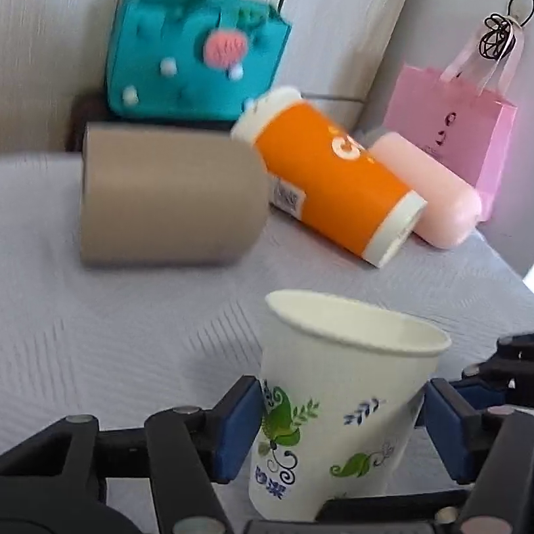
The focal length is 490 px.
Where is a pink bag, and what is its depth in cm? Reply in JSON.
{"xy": [462, 121], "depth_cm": 93.1}
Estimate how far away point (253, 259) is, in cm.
30.4
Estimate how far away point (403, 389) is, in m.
0.13
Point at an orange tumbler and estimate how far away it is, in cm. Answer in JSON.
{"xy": [324, 177], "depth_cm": 31.8}
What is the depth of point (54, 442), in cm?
8.3
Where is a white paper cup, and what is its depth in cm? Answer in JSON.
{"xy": [345, 367], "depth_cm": 12.8}
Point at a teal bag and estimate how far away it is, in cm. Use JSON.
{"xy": [188, 56], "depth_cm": 69.6}
